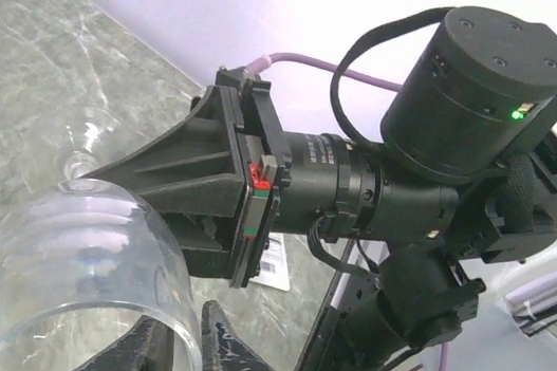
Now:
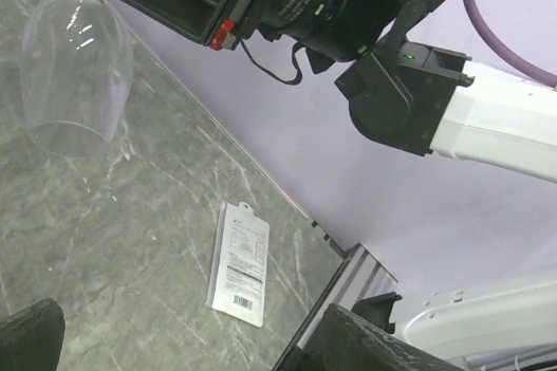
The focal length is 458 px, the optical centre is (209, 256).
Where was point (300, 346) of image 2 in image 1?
[334, 305]
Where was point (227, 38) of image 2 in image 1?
moved
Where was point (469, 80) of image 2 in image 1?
moved
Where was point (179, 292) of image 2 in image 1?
hidden
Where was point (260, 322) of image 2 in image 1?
[287, 286]
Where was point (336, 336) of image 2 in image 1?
on the gripper
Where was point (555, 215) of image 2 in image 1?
out of view
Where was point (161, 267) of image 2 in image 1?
hidden
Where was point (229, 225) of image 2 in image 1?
hidden
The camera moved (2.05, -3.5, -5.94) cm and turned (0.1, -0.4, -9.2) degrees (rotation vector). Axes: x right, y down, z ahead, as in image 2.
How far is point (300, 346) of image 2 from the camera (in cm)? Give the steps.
Match in image 1: (334, 305)
Lens distortion: small
With the camera's turn undone = (334, 305) rotated by (-0.1, 0.4, 9.2) degrees = (328, 326)
Disparity in x = 328 − 300 = 28 px
Pixels from centre = 328 − 209 = 119 px
Depth = (focal length × move right − pixels from centre × move ahead) / disparity = (458 × 2.05 − 119 × (-5.94)) / 28 = (938.9 − (-706.86)) / 28 = 1645.76 / 28 = 58.8 cm
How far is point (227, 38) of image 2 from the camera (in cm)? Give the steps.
Match in image 1: it moved, so can't triangulate
Depth ≈ 27.6 cm
